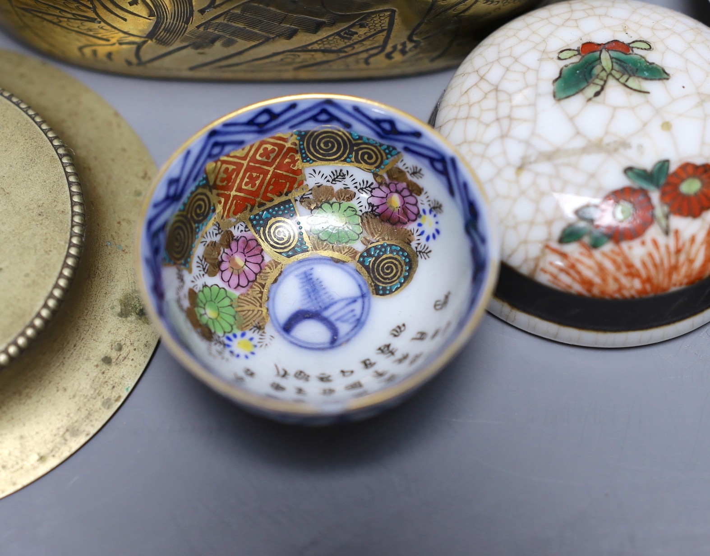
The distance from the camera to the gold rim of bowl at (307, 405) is 145 mm.
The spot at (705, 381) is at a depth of 180 mm.
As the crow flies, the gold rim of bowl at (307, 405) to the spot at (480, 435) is 45 mm.
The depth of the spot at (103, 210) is 186 mm.
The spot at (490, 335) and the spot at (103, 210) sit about 80 mm from each other.
